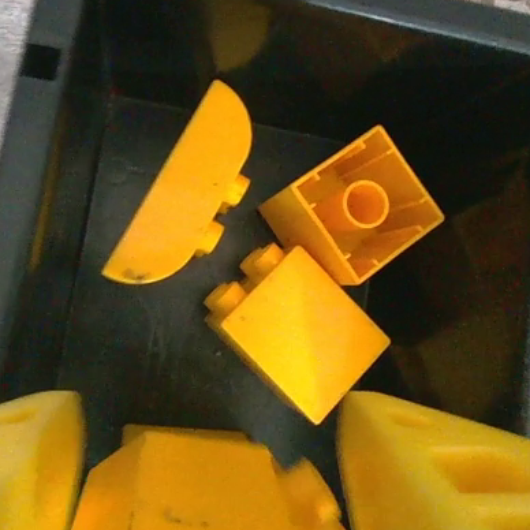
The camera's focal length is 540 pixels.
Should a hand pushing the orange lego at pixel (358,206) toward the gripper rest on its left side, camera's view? no
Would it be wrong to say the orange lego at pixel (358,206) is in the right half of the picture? no
